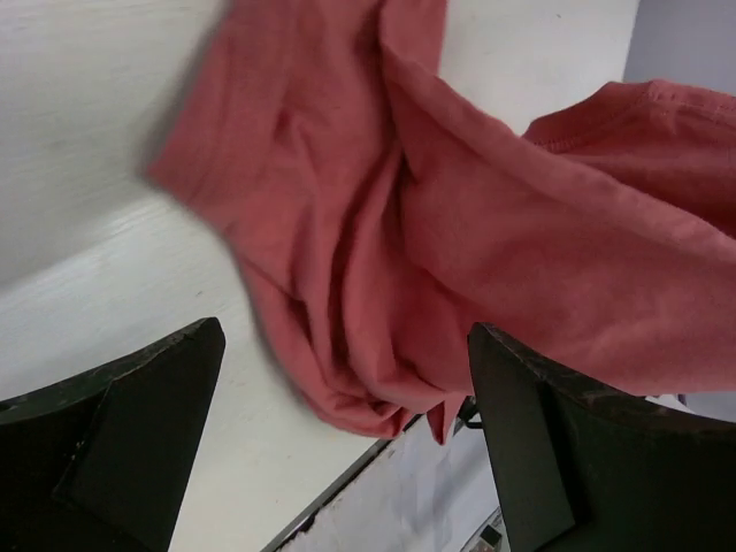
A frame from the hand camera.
I'd like to know the distance between the spot at pixel (32, 312) and the spot at pixel (293, 206). Report lengths in centimetres. A rough figure will do. Number only.
11
Work out how far the spot at pixel (293, 206) is from the camera's viewpoint. Report lengths in centimetres. A rough figure will do. Number only.
21
How far away from the viewer does the spot at pixel (32, 312) sit (centimetres)? A rough figure will do. Number only.
17
depth of the spot at pixel (543, 301)
Report lengths in centimetres. A rough figure will do. Number only.
24
the depth at the spot at pixel (245, 25) (centimetres)? A rough figure will do. Number only.
17
Do you think the spot at pixel (108, 90) or the spot at pixel (227, 324) is closer to the camera?
spot at pixel (108, 90)
